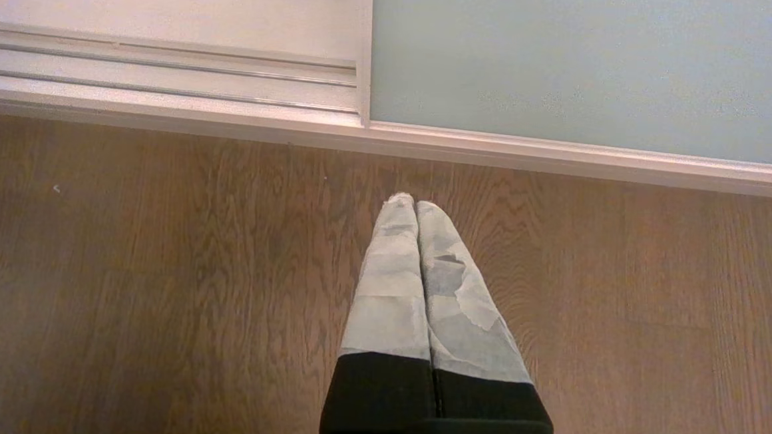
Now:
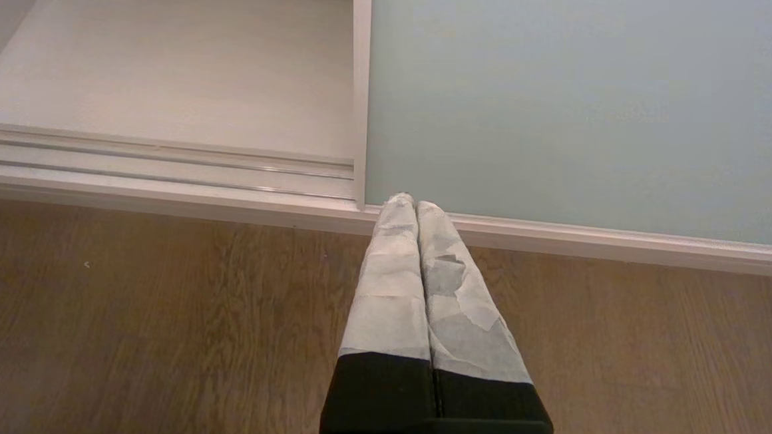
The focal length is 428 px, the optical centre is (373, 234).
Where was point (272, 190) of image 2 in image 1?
[259, 101]
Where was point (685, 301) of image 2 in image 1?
[730, 233]
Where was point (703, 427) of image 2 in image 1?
[724, 366]
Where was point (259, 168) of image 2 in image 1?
[242, 72]
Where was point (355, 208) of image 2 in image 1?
[358, 123]
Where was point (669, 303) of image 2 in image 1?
[712, 234]
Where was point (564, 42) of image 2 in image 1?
out of view
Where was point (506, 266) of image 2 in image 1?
[531, 191]
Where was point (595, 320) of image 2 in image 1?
[626, 253]
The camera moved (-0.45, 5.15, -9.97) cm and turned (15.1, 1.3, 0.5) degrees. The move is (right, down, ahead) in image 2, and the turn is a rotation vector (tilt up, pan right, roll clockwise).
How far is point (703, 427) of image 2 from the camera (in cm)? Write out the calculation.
In image 1: (724, 366)
Lens distortion: small
Without the rotation = (724, 366) rotated by (-15.1, -1.3, -0.5) degrees = (753, 496)
Disparity in y = 496 - 427 = 69 px
Pixels from centre = 496 - 234 = 262 px
Depth = (focal length * move down - pixels from centre * move ahead) / disparity = (428 * 5.15 - 262 * (-9.97)) / 69 = (2204.2 - (-2612.14)) / 69 = 4816.34 / 69 = 69.8 cm
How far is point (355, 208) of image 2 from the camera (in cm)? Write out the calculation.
In image 1: (358, 123)
Lens distortion: small
Without the rotation = (358, 123) rotated by (-15.1, -1.3, -0.5) degrees = (348, 238)
Disparity in y = 238 - 208 = 30 px
Pixels from centre = 238 - 234 = 4 px
Depth = (focal length * move down - pixels from centre * move ahead) / disparity = (428 * 5.15 - 4 * (-9.97)) / 30 = (2204.2 - (-39.88)) / 30 = 2244.08 / 30 = 74.8 cm
